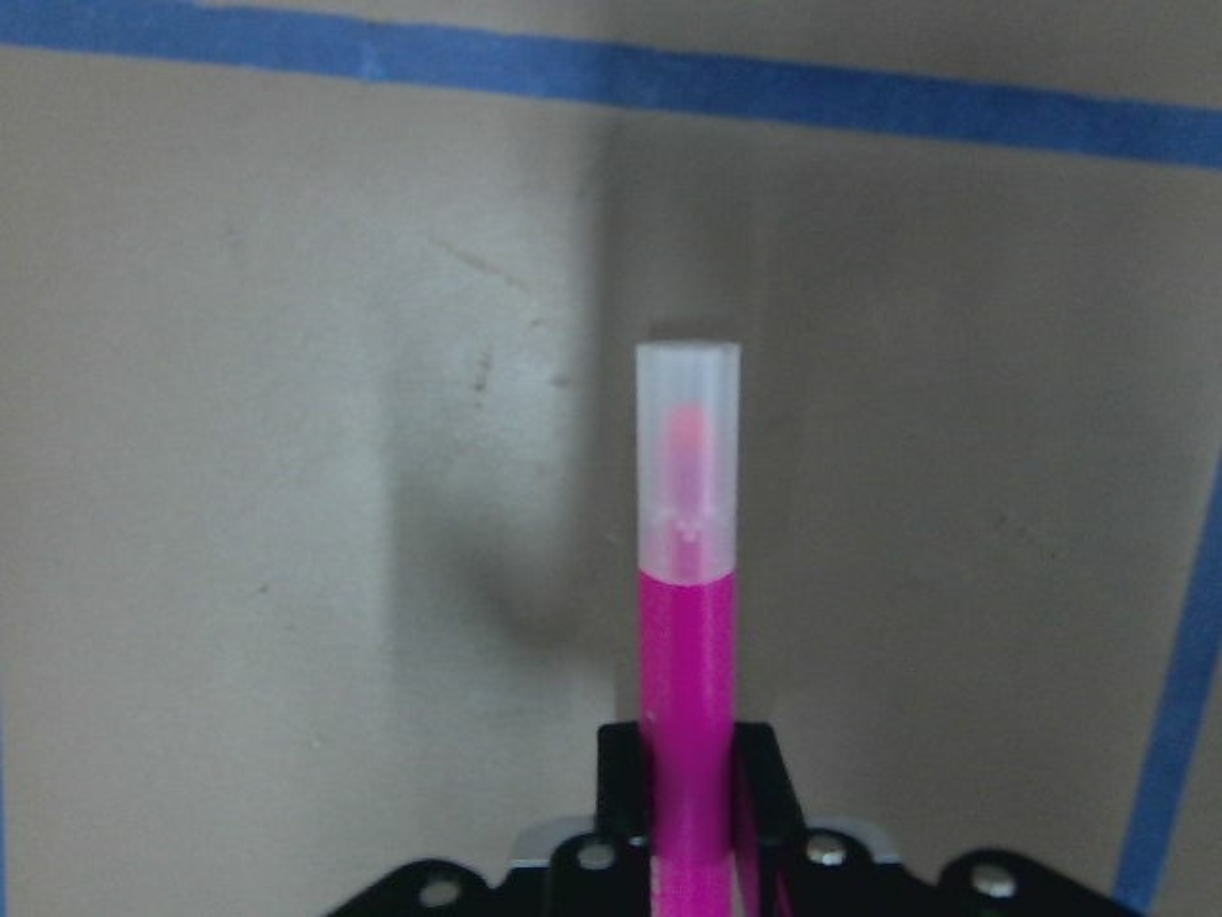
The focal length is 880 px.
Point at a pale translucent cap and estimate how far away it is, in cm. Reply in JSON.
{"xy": [684, 377], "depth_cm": 13.7}
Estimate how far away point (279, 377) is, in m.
0.17
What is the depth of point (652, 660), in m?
0.14
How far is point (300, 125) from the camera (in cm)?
16.0
